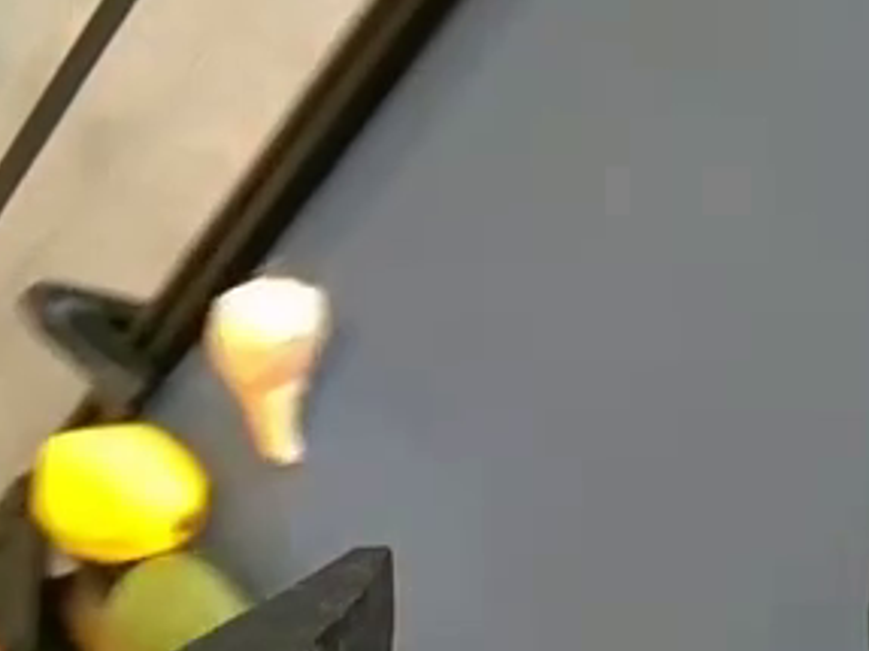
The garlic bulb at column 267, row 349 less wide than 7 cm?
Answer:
Yes
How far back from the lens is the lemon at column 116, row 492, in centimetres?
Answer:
34.9
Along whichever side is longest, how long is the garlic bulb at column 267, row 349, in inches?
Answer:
2.2
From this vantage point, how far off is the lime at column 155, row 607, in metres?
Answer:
0.338
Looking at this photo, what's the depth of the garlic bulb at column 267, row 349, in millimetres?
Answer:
342
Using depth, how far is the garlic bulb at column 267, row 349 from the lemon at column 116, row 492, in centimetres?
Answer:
7.6
